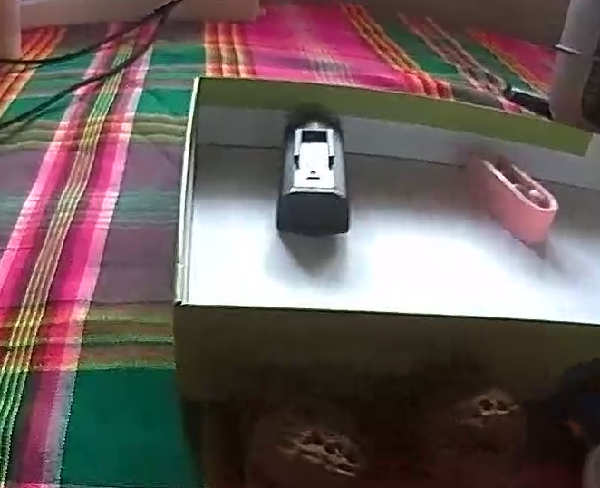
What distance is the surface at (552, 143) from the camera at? about 270mm
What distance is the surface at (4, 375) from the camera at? about 142mm
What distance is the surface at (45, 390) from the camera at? about 141mm
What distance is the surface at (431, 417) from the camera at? about 128mm
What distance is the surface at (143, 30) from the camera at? about 401mm
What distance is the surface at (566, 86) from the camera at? about 341mm
